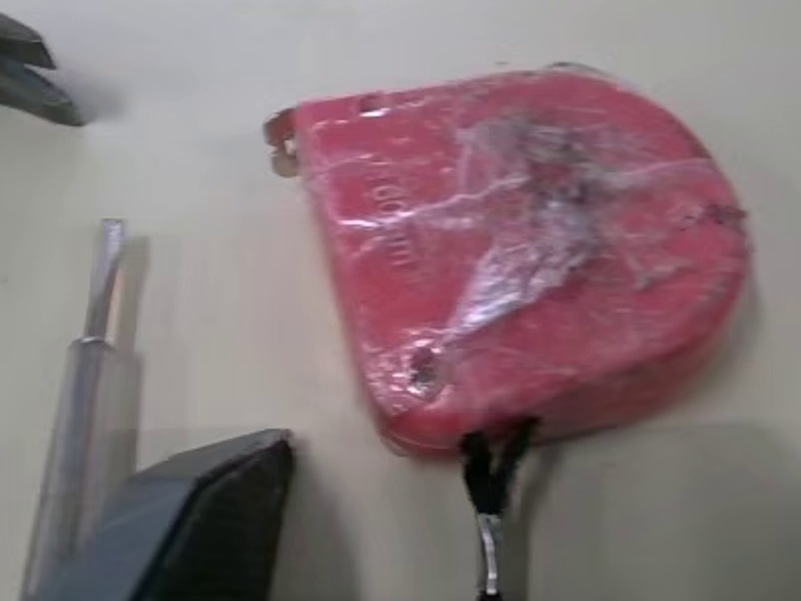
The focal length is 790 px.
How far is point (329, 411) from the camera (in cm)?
10.6
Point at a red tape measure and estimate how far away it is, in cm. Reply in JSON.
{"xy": [519, 257], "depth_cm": 10.2}
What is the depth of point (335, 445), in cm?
10.3
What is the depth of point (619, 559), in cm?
9.8
